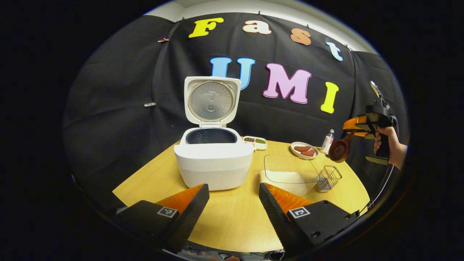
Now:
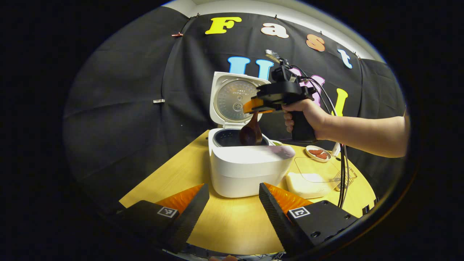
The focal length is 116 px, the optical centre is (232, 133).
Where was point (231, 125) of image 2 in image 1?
[207, 125]
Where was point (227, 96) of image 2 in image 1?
[199, 98]
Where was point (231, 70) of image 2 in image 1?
[213, 71]
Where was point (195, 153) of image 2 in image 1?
hidden
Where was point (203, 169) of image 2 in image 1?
hidden
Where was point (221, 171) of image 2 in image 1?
[182, 165]
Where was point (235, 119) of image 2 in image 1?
[210, 119]
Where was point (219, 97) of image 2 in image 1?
[192, 99]
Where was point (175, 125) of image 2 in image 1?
[166, 125]
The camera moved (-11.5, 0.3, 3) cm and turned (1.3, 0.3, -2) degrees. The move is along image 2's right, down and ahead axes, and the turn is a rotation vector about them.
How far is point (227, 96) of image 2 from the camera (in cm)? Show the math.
Match in image 1: (199, 98)
Lens distortion: too large to triangulate
Depth ~ 43.4 cm
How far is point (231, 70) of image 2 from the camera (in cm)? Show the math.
Match in image 1: (213, 71)
Lens distortion: too large to triangulate
Depth ~ 71.8 cm
